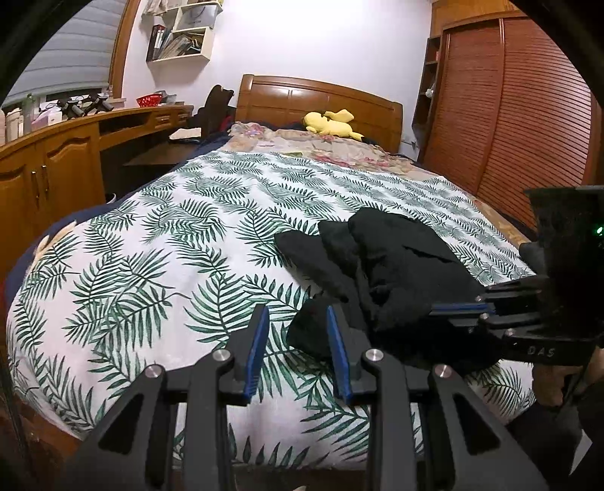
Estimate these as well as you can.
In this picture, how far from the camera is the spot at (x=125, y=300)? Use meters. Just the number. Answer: 0.186
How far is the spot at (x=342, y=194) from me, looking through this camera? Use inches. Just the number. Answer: 25.1
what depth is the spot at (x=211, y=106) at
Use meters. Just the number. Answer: 1.023
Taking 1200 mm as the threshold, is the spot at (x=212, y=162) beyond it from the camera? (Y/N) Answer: N
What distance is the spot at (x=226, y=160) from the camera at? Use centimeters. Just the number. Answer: 80.9
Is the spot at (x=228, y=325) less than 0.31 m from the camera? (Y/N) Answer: Y
